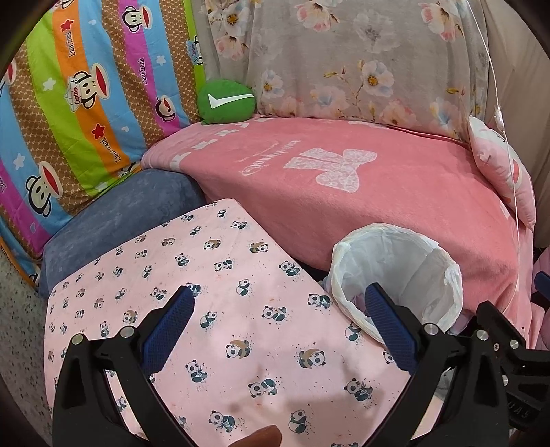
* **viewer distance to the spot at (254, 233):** 43.4 centimetres
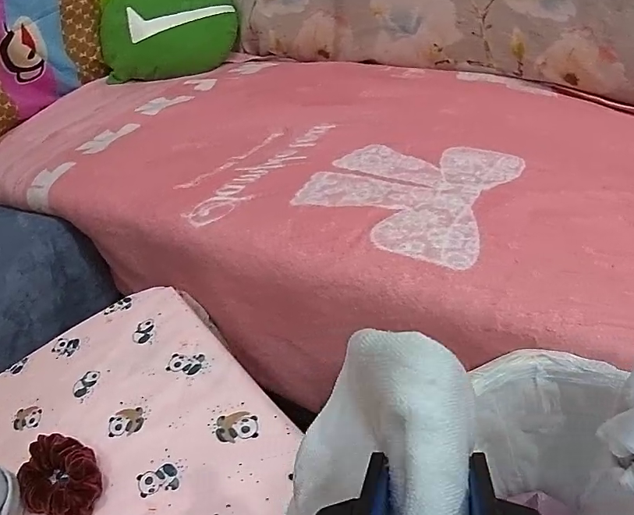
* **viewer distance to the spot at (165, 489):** 31.1 centimetres
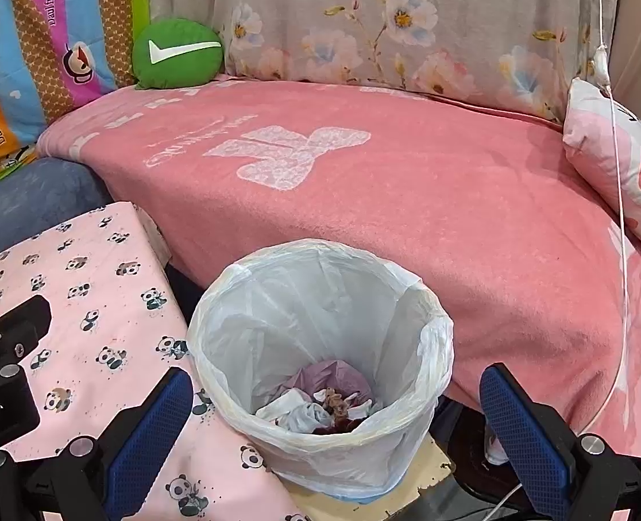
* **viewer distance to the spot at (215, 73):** 116.5 centimetres
